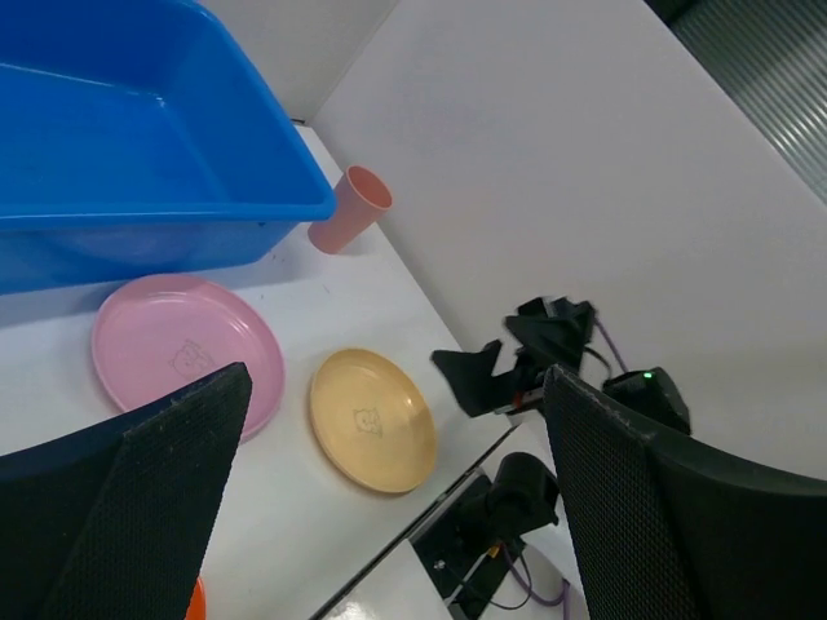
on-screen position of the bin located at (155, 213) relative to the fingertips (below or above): Above.
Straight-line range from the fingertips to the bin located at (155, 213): 36 cm.
